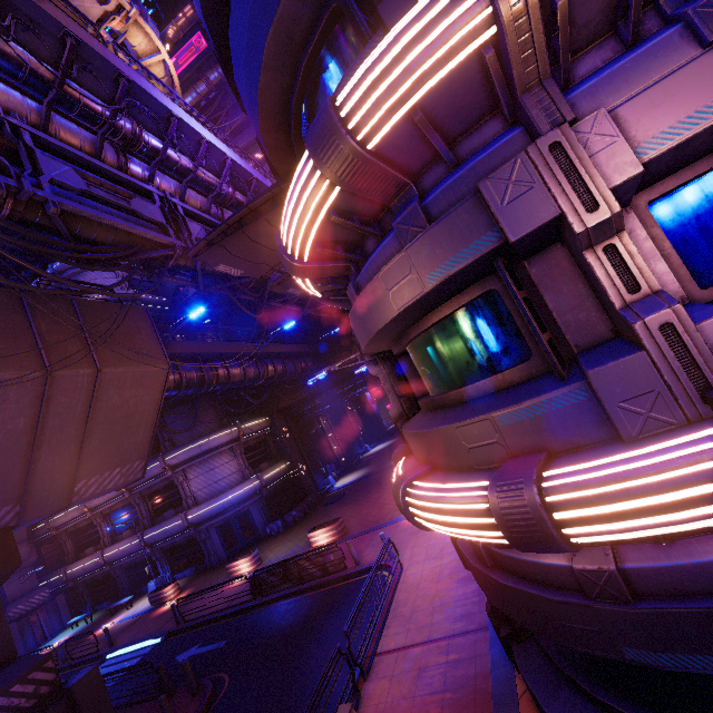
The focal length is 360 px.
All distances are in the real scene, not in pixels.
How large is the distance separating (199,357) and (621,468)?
18898mm

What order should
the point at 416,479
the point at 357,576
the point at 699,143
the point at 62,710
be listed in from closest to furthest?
the point at 699,143, the point at 416,479, the point at 62,710, the point at 357,576

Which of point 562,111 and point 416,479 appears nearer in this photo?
point 562,111

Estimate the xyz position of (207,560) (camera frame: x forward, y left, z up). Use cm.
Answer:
(2691, 1122, -1543)

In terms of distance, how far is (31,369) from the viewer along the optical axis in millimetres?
9898

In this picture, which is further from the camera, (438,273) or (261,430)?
(261,430)

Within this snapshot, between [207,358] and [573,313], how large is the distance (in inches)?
783

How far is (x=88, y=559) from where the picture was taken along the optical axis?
30.1 metres

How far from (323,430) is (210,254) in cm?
3314

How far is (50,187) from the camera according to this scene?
31.6 feet

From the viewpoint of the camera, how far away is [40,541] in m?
33.6

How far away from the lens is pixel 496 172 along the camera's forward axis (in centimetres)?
372

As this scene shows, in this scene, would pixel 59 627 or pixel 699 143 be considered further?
pixel 59 627

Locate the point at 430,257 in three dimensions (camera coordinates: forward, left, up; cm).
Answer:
(439, -91, 122)

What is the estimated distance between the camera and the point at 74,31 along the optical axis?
31.8 ft

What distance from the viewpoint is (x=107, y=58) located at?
10562 mm

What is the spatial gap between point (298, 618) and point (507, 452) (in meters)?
13.7

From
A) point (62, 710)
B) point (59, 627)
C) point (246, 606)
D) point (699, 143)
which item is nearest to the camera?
point (699, 143)

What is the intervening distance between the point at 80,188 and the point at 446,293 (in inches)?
431

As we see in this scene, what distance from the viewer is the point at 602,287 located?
3.55 meters

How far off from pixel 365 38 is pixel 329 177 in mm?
2369

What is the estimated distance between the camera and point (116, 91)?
37.7 feet

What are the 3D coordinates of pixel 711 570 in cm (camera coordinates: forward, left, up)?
(344, -342, -207)
